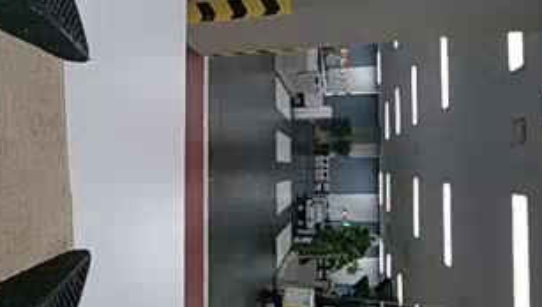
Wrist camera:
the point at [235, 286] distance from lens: 4.14 m
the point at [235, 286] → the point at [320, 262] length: 4.87 m
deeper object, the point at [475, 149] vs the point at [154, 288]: the point at [475, 149]
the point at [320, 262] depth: 8.68 m
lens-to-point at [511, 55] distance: 3.81 m
